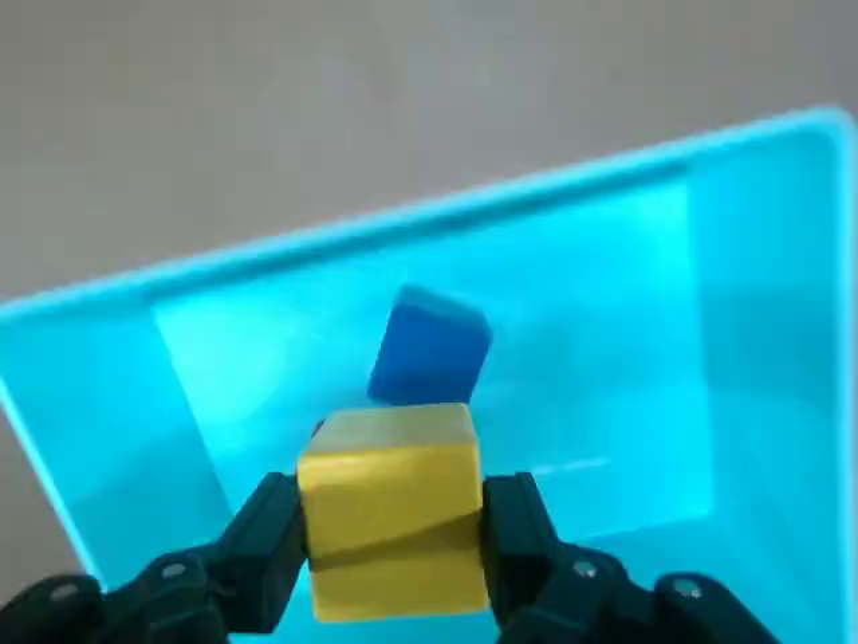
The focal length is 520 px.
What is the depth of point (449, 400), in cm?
25.0
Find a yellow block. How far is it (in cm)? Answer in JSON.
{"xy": [393, 523], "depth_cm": 12.6}
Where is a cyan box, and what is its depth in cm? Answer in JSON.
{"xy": [752, 307], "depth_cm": 24.1}
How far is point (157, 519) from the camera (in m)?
0.26
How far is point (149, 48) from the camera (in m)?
0.25
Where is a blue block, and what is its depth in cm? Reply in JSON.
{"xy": [429, 344], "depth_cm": 24.3}
